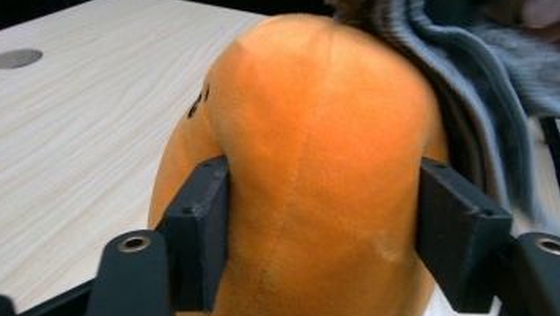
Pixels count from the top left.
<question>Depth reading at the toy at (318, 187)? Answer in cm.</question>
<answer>Approx. 7.7 centimeters</answer>
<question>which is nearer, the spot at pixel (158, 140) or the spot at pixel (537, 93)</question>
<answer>The spot at pixel (537, 93)</answer>
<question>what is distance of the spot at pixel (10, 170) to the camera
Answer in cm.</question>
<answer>Approx. 24.1 centimeters</answer>
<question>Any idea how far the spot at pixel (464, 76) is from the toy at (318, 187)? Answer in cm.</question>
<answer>Approx. 6.9 centimeters</answer>
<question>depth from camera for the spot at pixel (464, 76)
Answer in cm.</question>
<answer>Approx. 10.9 centimeters</answer>
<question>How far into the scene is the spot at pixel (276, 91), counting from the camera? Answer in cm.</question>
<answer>Approx. 8.2 centimeters</answer>
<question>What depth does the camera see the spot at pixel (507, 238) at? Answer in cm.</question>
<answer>Approx. 6.7 centimeters</answer>
